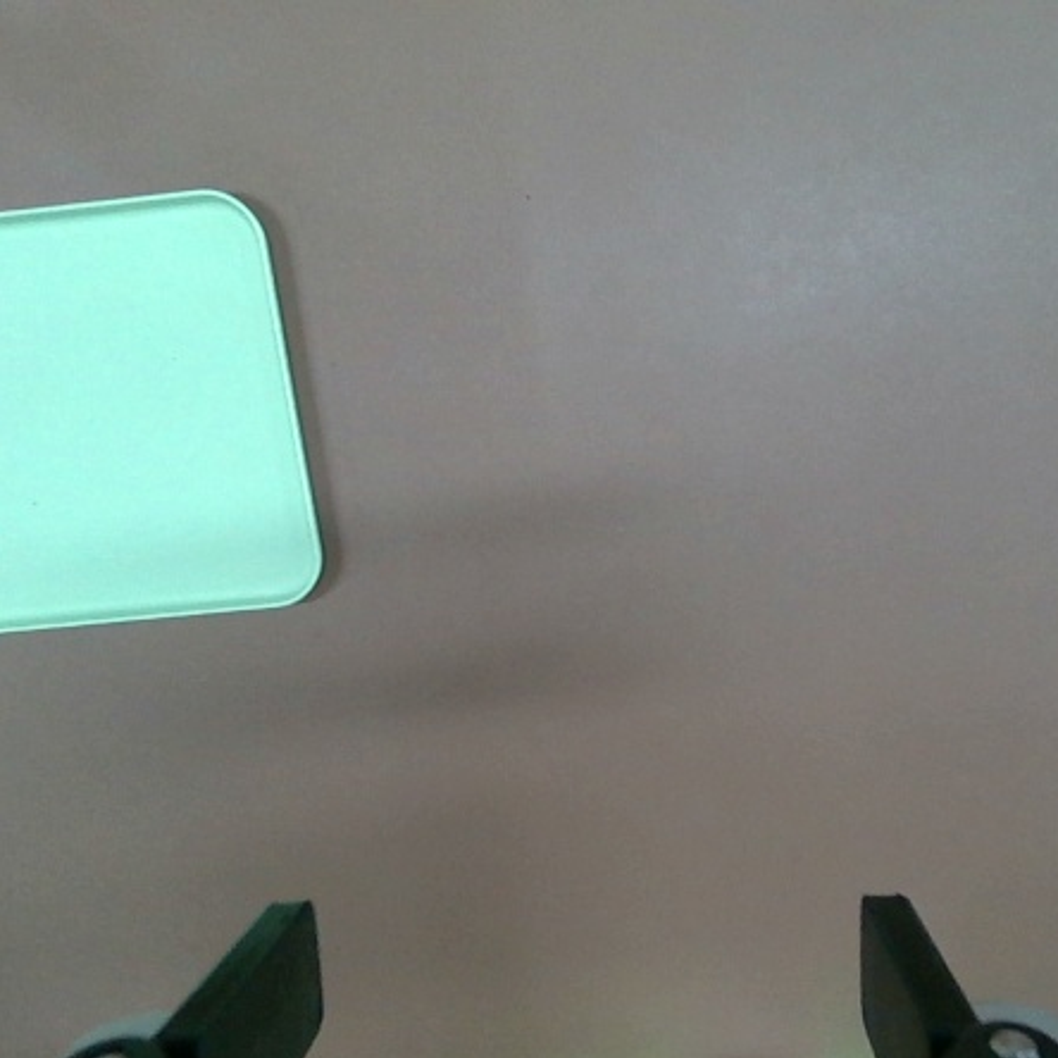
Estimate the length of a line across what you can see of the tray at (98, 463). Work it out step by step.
True size: about 26.7 cm
Edges: (66, 207), (104, 620)
Apparent size = sqrt((104 - 66)^2 + (620 - 207)^2) = 415 px
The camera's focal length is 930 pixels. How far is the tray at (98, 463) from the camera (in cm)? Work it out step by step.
Depth = focal length * true size / apparent size = 930 * 26.7 / 415 = 59.8 cm
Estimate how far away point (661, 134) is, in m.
0.556
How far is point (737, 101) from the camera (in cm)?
55.0
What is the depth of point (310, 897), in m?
0.677
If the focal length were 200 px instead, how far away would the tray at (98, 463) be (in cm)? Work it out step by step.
Depth = focal length * true size / apparent size = 200 * 26.7 / 415 = 12.9 cm
